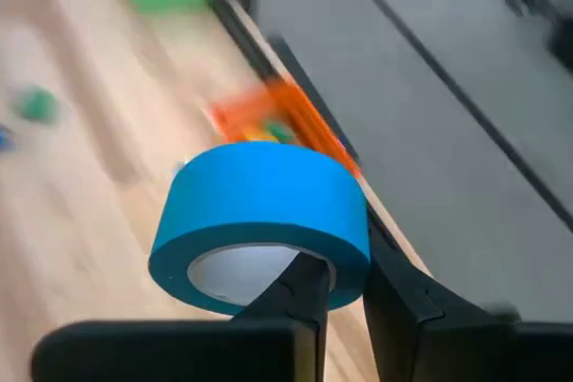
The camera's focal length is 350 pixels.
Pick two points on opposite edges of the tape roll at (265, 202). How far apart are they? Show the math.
Real span ≈ 5.3 cm
Edges: (158, 232), (366, 221)
Span in the image = sqrt((366 - 158)^2 + (232 - 221)^2) = 208 px
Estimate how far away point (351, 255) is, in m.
0.086
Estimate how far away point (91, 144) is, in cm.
39.1
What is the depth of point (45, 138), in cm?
38.1
